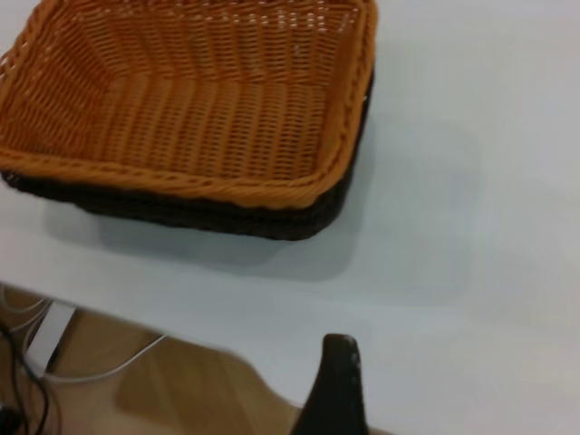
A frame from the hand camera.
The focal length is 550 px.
The black basket at pixel <208, 212> lies at roughly 42.1 cm from the camera.
The spot at <403, 260> lies at a distance from the black basket at pixel <208, 212> of about 17.9 cm.
The spot at <66, 131> is at a depth of 52.2 cm.
Seen from the camera, the brown basket at pixel <182, 110> lies at a depth of 54.9 cm.
